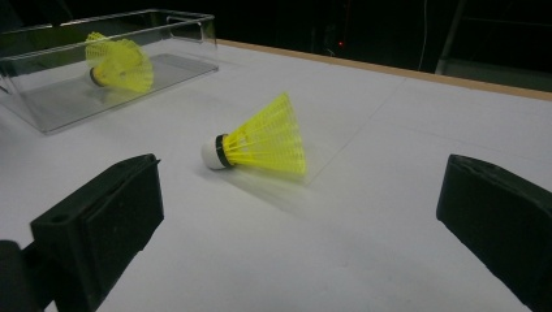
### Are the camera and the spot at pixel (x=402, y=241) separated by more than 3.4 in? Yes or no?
yes

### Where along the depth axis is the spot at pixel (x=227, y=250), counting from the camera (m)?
0.169 m

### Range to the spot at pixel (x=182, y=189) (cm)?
21.4 cm

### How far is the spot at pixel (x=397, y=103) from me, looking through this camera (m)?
0.332 m

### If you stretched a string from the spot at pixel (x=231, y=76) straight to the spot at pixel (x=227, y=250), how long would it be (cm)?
30.2 cm

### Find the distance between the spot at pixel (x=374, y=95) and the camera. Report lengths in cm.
34.9 cm

